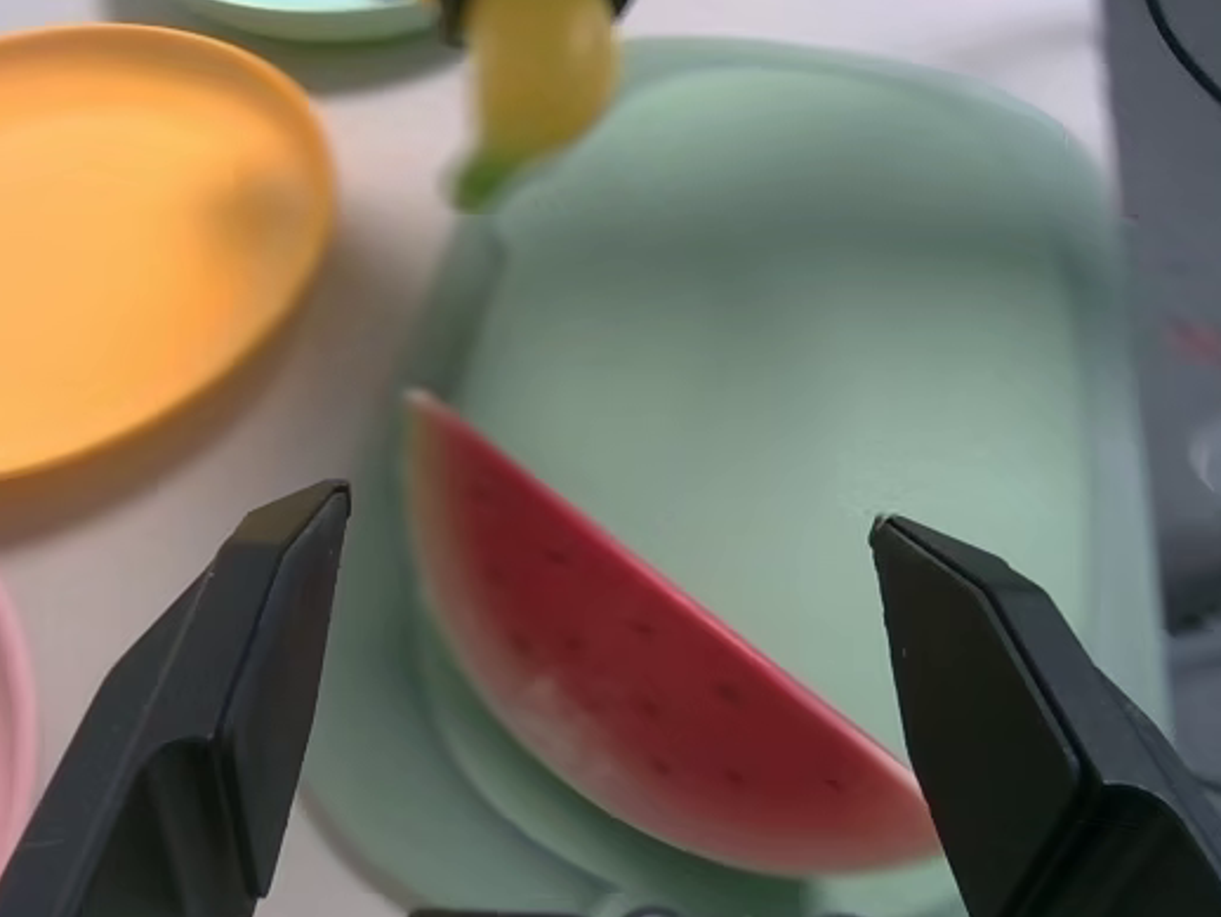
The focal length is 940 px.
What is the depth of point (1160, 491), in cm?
46.9
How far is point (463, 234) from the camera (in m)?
0.299
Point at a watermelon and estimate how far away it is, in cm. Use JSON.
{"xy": [616, 680], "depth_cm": 17.6}
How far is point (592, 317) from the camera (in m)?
0.279
